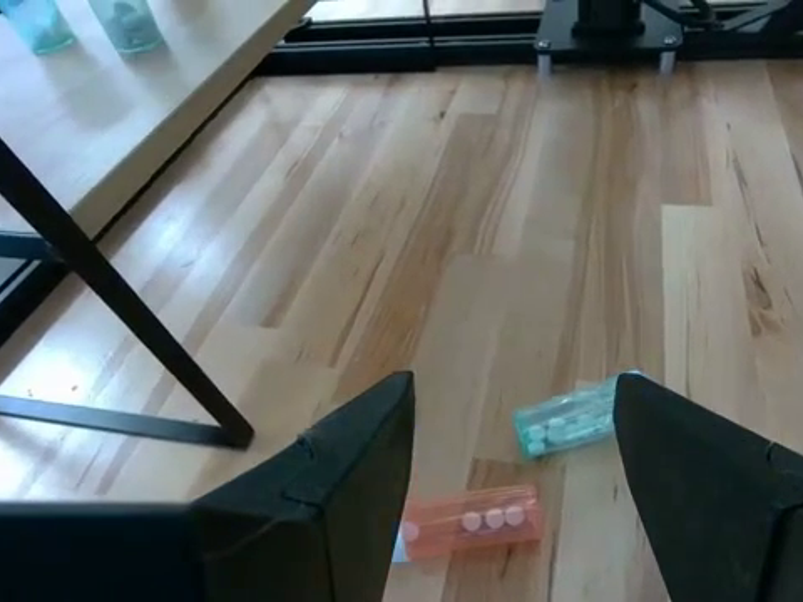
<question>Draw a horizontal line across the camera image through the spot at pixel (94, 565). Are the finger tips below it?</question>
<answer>No.</answer>
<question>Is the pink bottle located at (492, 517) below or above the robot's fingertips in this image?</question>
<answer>In the image, the pink bottle located at (492, 517) is below the robot's fingertips.</answer>
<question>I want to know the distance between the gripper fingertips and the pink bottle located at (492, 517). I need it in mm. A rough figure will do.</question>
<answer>Around 134 millimetres, I'd say.</answer>
